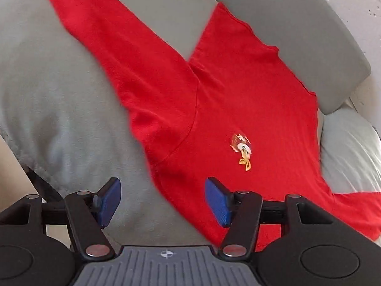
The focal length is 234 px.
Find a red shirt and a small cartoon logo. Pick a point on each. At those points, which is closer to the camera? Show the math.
Red shirt: at (231, 100), depth ≈ 32.9 cm
Small cartoon logo: at (242, 150), depth ≈ 27.3 cm
Comparison: 27.3 < 32.9
Closer to the camera: small cartoon logo
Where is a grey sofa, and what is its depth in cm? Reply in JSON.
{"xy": [7, 56], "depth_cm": 17.7}
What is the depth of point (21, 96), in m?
0.180
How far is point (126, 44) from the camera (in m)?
0.246
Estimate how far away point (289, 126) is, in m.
0.412
